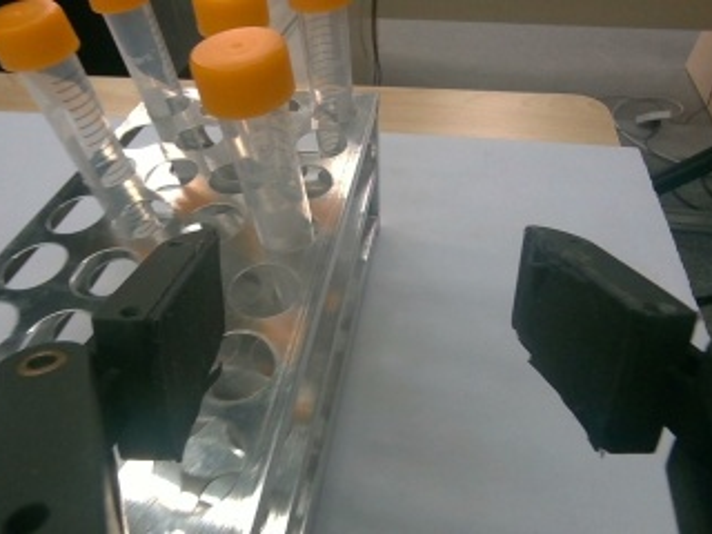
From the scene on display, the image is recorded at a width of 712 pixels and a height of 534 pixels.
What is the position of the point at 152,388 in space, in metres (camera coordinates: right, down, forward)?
(-0.030, 0.018, 0.069)

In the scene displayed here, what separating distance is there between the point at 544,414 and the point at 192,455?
133mm

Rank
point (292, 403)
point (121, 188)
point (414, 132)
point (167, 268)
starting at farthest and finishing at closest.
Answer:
1. point (414, 132)
2. point (121, 188)
3. point (292, 403)
4. point (167, 268)

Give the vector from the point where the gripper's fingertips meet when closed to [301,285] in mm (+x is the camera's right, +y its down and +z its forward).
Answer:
(-19, -1, 17)

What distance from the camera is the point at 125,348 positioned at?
6.8cm

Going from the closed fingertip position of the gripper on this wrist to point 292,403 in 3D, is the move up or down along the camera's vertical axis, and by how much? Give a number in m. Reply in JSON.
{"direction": "down", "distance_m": 0.024}

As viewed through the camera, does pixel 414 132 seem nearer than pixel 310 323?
No

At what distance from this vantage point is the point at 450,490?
164mm

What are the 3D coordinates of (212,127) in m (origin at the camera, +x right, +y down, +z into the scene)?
(-0.057, -0.055, 0.188)

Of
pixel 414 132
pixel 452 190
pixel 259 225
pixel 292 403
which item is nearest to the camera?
pixel 292 403

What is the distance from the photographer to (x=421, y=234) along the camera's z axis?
0.25 meters

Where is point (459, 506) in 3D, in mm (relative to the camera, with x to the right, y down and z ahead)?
(34, 79, 160)

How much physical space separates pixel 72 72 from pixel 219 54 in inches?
2.58

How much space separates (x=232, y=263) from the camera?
0.445 feet

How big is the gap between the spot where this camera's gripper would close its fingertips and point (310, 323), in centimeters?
2.0

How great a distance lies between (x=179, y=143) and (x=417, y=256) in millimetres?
120

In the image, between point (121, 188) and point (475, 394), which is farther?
point (475, 394)

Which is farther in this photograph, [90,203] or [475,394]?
[475,394]

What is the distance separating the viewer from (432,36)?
81.31 inches

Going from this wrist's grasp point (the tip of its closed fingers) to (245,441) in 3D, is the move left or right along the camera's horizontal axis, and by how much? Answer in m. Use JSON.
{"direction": "left", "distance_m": 0.027}

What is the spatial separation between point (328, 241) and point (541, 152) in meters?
0.20

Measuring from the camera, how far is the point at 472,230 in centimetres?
25.0

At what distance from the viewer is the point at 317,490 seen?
6.11 inches

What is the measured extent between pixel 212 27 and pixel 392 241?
138 mm

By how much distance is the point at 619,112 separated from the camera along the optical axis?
1631 mm

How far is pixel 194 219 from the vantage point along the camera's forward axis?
150 mm

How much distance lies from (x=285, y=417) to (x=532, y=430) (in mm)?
110
